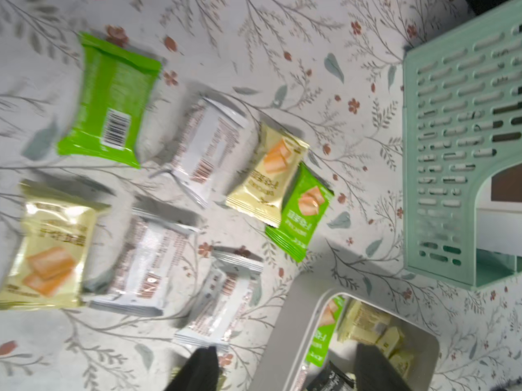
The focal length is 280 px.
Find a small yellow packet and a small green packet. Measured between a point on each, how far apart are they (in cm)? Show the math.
Small yellow packet: at (60, 218), depth ≈ 18.9 cm
Small green packet: at (120, 75), depth ≈ 20.7 cm
Difference across the image ≈ 10.5 cm
Depth difference = 20.7 - 18.9 = 1.8 cm
Straight-line distance = √(difference across the image² + depth difference²) = √(10.5² + 1.8²) = 10.7 cm
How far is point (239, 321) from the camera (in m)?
0.273
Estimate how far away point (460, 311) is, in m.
0.430
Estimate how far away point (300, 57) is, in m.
0.286
